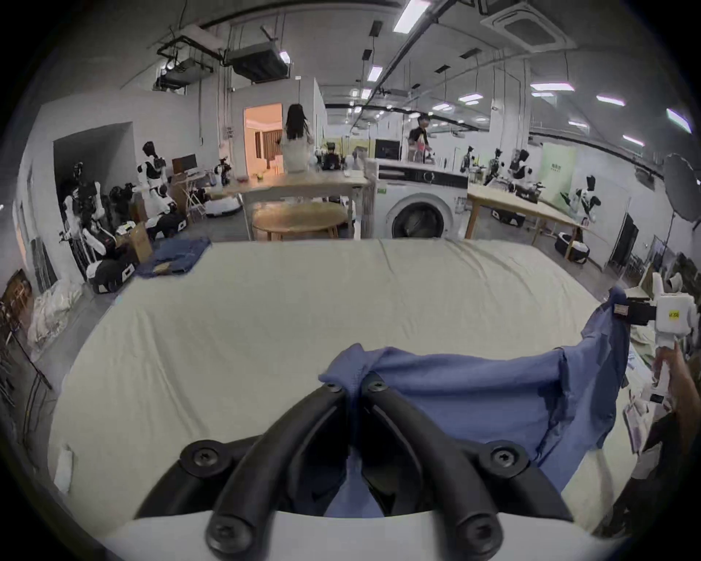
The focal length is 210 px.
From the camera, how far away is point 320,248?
29.20 inches

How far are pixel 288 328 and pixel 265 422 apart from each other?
0.659 ft

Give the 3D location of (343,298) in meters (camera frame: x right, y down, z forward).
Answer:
(-0.017, 0.043, 0.509)

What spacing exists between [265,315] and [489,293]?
0.611 m

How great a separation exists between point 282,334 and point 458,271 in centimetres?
56.2

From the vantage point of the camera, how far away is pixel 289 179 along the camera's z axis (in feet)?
3.899

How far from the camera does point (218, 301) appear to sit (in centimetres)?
46.9

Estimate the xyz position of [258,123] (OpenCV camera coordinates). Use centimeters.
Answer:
(-259.3, -445.0, 438.2)

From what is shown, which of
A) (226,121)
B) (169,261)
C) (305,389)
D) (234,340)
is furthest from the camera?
(226,121)

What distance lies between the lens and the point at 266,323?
0.424 m

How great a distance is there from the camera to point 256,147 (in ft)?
16.082

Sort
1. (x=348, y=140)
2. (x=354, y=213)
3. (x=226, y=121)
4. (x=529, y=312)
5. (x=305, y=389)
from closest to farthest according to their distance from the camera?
(x=305, y=389) < (x=529, y=312) < (x=354, y=213) < (x=226, y=121) < (x=348, y=140)

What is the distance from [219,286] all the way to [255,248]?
25.6cm

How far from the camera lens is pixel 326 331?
16.44 inches

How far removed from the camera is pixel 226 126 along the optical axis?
384.4cm

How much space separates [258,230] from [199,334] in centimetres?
124.8

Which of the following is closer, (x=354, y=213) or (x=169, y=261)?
(x=169, y=261)

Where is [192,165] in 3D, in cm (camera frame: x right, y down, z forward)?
(-369.5, -269.8, 345.4)

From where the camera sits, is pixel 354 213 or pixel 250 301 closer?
pixel 250 301

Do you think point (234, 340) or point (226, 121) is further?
point (226, 121)

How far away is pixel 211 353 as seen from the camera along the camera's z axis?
13.37 inches

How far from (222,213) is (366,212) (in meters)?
2.931

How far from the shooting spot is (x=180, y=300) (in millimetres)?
455
